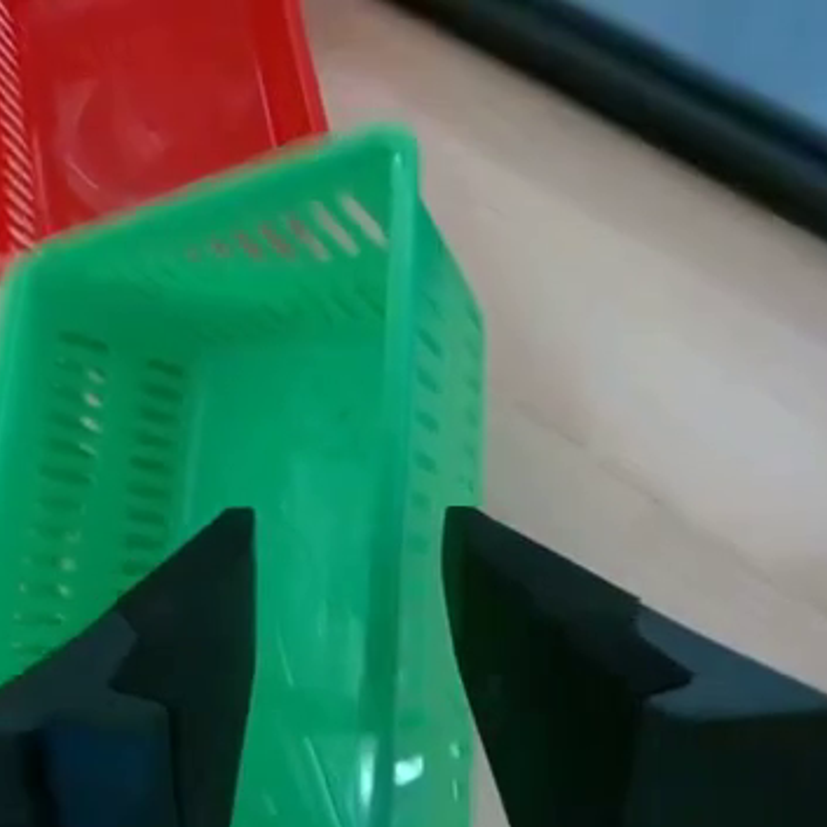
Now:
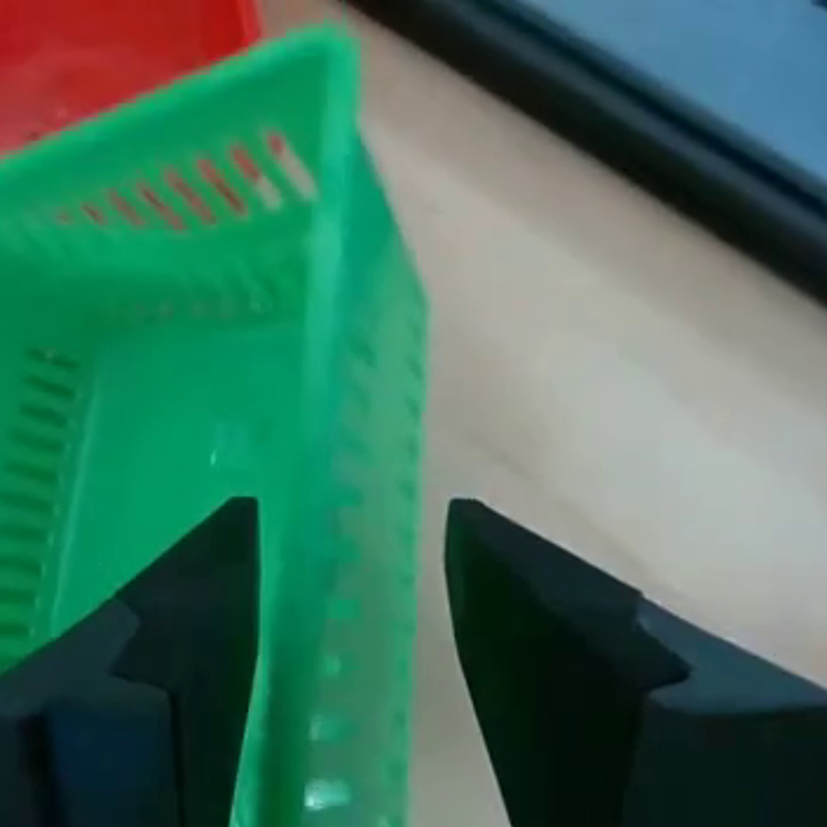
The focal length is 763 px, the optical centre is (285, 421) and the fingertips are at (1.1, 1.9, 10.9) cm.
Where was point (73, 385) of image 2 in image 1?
[182, 389]
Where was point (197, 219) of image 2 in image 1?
[284, 258]
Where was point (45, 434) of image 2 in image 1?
[162, 432]
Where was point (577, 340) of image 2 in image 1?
[617, 310]
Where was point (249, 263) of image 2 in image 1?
[329, 291]
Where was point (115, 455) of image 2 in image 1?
[211, 448]
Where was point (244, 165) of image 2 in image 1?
[324, 220]
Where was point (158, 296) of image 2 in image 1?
[251, 313]
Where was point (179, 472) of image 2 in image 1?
[273, 461]
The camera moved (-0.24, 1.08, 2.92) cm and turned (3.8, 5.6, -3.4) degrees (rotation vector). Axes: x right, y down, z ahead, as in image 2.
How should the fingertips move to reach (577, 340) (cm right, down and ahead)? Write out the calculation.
In image 1: (617, 310)
Lens distortion: small
Corrected for the turn = (617, 310) rotated by (-3.8, -5.6, 3.4) degrees = (534, 381)
Parallax in x = 534 − 577 = -43 px
Pixels from centre = 534 − 285 = 249 px
Depth = (focal length × move right − pixels from centre × move ahead) ÷ parallax = (763 × (-0.24) − 249 × 2.92) ÷ (-43) = (-183.12 − 727.08) ÷ (-43) = -910.2 ÷ (-43) = 21.2 cm
Right of the camera = (x − centre x) × depth ÷ focal length = (577 − 285) × 21.2 ÷ 763 = 8.1 cm
Down from the camera = (y − centre y) × depth ÷ focal length = (340 − 421) × 21.2 ÷ 763 = -2.3 cm
Offset = (right, down, depth) − fingertips = (8.1, -2.3, 21.2) − (1.1, 1.9, 10.9) = (7.0, -4.2, 10.3) cm
Between the fingers? no
